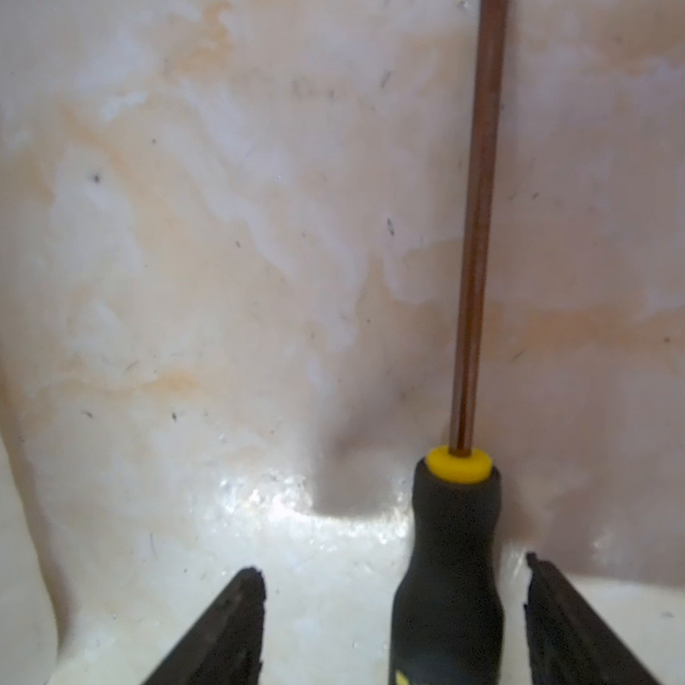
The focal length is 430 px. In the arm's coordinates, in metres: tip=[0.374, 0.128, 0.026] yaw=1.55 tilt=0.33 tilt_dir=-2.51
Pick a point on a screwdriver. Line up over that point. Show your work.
Screwdriver: at (444, 612)
Spot straight below the gripper: (407, 611)
Error right in the image ≈ 0.009 m
Error up in the image ≈ 0.007 m
Image right, in the arm's axes = (cos(yaw), sin(yaw)) = (cos(1.55), sin(1.55)) = (0.021, 1.000)
Image up, in the arm's axes = (-sin(yaw), cos(yaw)) = (-1.000, 0.021)
Move = error right * image right + error up * image up = 0.009 * (0.021, 1.000) + 0.007 * (-1.000, 0.021) = (-0.007, 0.009) m
New position = tip + move = (0.374, 0.128) + (-0.007, 0.009) = (0.367, 0.137) m
Distance to move = sqrt((-0.007)^2 + 0.009^2) = 0.011 m
Lined up to begin with (within 0.02 m)? 0.011 < 0.02, so yes
